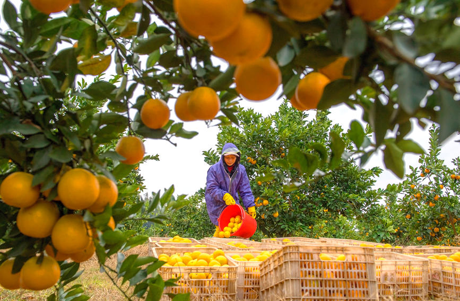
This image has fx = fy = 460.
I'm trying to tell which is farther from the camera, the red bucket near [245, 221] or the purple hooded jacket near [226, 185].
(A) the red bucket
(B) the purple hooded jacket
(B)
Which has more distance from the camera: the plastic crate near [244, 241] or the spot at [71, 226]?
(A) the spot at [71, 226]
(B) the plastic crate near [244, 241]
(B)
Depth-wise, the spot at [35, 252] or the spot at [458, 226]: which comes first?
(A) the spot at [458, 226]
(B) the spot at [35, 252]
(B)
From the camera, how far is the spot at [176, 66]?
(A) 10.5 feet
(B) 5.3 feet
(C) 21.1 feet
(B)
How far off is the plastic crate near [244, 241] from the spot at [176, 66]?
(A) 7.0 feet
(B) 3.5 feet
(A)
